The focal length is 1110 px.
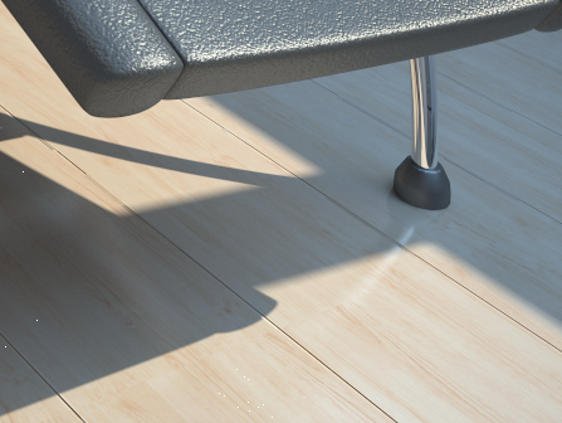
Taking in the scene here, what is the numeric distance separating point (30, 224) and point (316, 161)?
0.43m

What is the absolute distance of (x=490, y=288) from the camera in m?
1.28

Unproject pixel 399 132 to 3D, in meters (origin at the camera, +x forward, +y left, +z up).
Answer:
(1.60, -0.17, 0.11)

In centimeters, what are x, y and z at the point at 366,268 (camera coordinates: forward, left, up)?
(126, -9, -6)

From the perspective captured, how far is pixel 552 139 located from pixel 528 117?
70 millimetres

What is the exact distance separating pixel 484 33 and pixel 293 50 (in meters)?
0.26

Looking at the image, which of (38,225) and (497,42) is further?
(497,42)

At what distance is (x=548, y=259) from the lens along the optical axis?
137cm

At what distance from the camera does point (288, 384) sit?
1046mm

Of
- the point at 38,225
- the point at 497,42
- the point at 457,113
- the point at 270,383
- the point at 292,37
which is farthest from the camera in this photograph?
the point at 497,42

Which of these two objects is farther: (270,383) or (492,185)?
(492,185)

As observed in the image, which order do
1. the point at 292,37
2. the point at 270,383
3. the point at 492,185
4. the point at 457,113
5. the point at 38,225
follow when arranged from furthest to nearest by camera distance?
the point at 457,113 → the point at 492,185 → the point at 38,225 → the point at 270,383 → the point at 292,37

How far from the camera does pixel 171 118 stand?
1.48 metres

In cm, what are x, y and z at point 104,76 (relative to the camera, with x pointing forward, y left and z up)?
(72, 11, 9)

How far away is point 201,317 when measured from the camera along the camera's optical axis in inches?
43.5

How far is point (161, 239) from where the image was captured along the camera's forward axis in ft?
3.98

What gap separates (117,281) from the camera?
113 centimetres

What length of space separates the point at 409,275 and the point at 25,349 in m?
0.46

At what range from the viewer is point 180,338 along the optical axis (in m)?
1.07

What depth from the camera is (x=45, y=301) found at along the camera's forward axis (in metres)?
1.07

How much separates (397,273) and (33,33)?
0.62 m

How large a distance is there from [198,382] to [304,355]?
12cm
